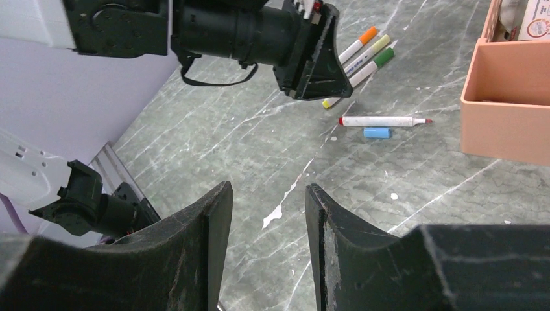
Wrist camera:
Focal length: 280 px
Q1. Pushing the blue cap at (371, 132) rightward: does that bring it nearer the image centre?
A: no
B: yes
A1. A

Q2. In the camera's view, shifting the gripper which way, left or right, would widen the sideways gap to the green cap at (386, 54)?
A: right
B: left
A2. B

